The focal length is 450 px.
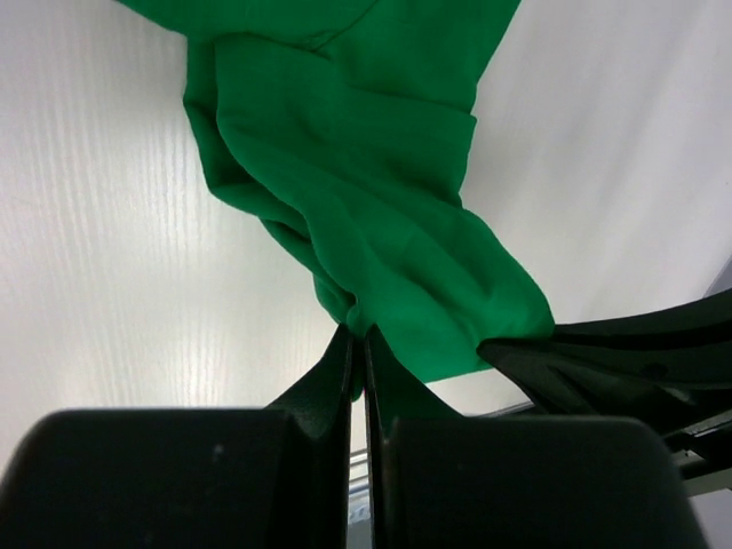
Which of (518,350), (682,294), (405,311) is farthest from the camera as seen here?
(682,294)

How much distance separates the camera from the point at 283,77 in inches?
8.37

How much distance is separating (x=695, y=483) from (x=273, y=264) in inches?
9.41

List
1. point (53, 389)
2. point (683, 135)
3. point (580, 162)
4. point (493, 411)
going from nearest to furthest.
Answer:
point (53, 389) → point (580, 162) → point (683, 135) → point (493, 411)

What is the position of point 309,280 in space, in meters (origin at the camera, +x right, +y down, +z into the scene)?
(-0.039, 0.003, 0.304)

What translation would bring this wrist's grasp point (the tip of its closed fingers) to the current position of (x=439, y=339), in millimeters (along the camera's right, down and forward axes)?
(37, 10, 58)

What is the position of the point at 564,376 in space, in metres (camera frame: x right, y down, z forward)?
(0.096, 0.048, 0.217)

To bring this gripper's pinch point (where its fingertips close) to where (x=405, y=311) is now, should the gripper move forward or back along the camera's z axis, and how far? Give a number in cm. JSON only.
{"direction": "forward", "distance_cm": 3.2}

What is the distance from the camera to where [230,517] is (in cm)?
3.0

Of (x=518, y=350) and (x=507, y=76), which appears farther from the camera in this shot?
(x=507, y=76)

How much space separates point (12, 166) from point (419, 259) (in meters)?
0.187

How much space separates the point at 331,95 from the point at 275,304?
141 millimetres

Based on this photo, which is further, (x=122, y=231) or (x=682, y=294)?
(x=682, y=294)

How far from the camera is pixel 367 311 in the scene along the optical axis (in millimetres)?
151

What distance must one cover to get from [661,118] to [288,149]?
1.029 feet

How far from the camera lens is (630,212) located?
1.349ft

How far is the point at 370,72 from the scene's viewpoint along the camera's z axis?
0.235 m

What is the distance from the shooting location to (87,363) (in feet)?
0.886

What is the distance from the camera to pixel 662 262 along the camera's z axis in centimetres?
48.8

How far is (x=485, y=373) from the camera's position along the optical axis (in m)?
0.462

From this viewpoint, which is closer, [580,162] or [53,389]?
[53,389]

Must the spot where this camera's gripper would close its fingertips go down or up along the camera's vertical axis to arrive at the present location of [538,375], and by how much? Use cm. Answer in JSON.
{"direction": "down", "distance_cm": 3.1}

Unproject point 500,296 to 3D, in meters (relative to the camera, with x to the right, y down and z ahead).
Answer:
(0.060, 0.009, 0.203)

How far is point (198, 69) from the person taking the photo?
0.667 ft

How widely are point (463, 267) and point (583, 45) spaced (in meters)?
0.197

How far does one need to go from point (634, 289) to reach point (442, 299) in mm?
398

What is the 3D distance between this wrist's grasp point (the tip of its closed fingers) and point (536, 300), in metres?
0.105
